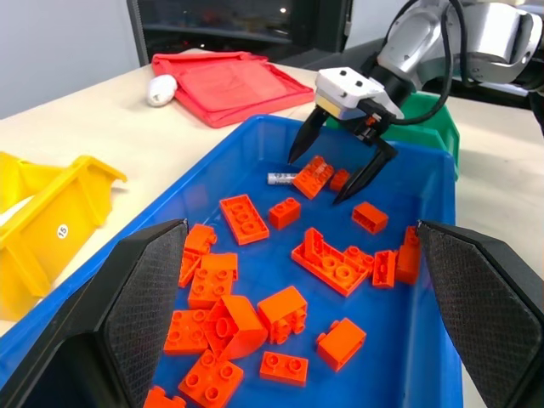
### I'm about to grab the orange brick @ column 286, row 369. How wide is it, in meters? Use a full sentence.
A gripper closing on the orange brick @ column 286, row 369 needs an opening of about 0.016 m.

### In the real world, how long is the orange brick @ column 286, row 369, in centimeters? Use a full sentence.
The real-world length of the orange brick @ column 286, row 369 comes to approximately 3.0 cm.

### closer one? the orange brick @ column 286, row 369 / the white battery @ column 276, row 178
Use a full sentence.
Between the white battery @ column 276, row 178 and the orange brick @ column 286, row 369, the nearer to the camera turns out to be the orange brick.

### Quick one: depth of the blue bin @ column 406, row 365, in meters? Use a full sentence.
The z-distance from the camera to the blue bin @ column 406, row 365 is 0.227 m.

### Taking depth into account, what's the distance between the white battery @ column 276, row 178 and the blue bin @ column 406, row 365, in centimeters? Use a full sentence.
The distance from the white battery @ column 276, row 178 to the blue bin @ column 406, row 365 is 22.4 cm.

